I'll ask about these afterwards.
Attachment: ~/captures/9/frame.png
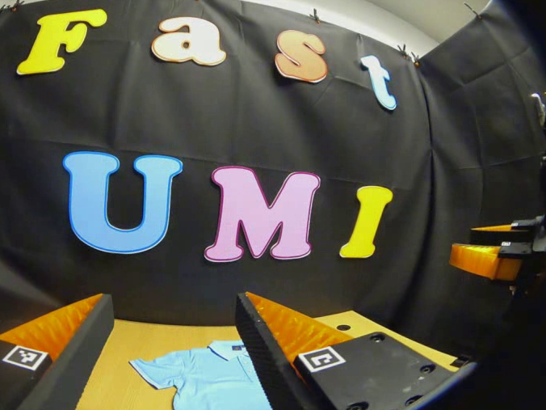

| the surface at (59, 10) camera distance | 41.8 centimeters |
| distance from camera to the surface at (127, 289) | 66.7 centimeters |
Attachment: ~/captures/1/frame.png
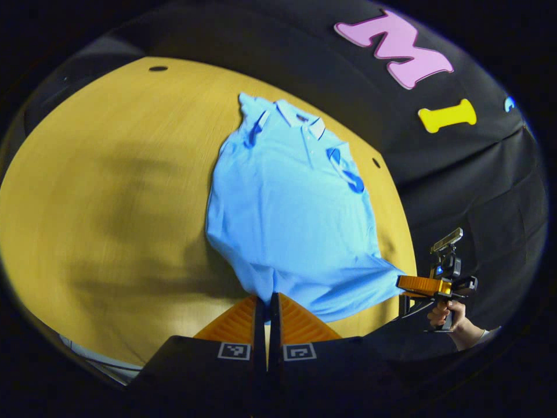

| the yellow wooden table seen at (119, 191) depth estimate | 15.7 centimeters |
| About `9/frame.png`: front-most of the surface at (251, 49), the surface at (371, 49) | the surface at (251, 49) |
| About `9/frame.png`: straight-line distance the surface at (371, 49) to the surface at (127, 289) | 143.2 centimeters |
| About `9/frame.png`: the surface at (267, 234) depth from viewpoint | 78.6 centimeters |
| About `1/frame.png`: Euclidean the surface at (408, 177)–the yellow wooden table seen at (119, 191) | 108.5 centimeters |
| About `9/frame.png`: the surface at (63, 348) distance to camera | 6.2 centimeters |
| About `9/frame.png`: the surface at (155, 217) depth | 64.1 centimeters |
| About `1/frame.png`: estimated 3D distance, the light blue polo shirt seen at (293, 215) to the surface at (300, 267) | 8.9 centimeters |
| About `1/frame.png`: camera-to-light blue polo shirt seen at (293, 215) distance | 28.1 centimeters |
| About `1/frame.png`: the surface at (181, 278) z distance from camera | 16.1 centimeters |
